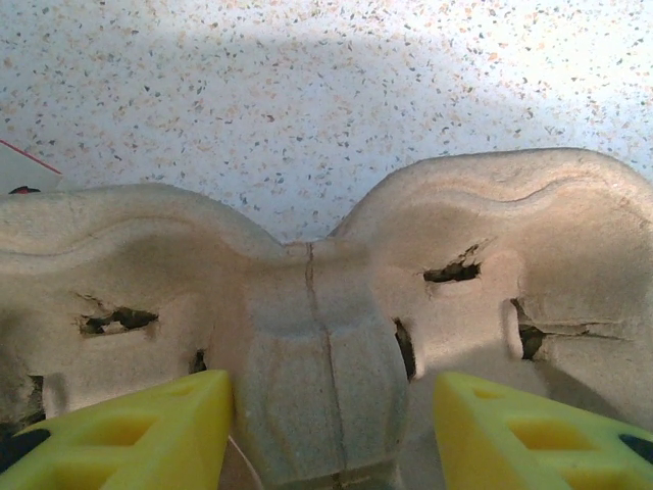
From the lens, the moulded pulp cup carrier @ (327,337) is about 8.7 centimeters away.
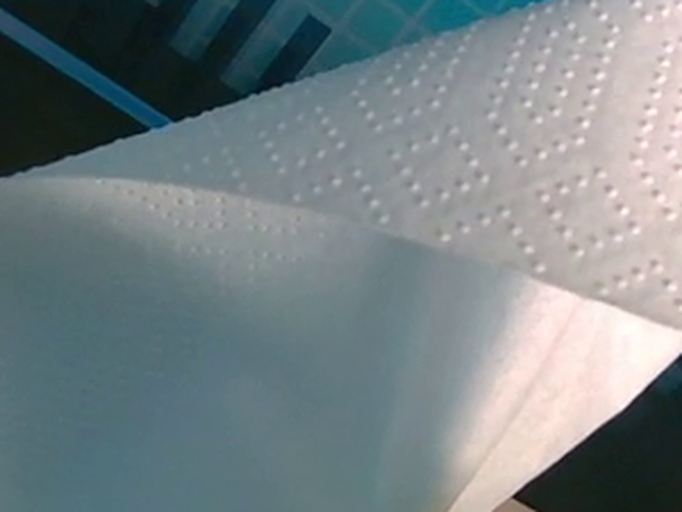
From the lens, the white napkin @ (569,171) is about 7.5 centimeters away.
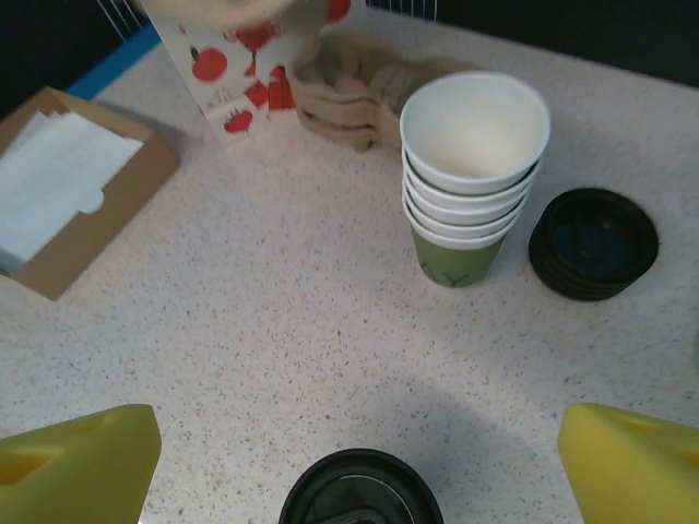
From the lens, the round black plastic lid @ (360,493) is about 22.2 centimeters away.
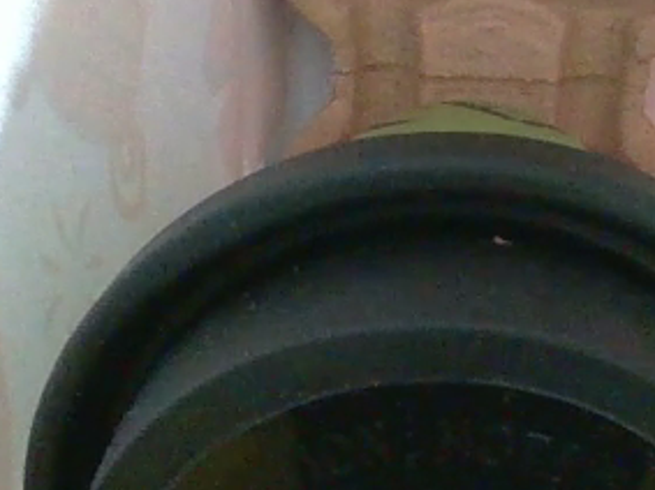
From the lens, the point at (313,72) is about 25.0 centimeters away.
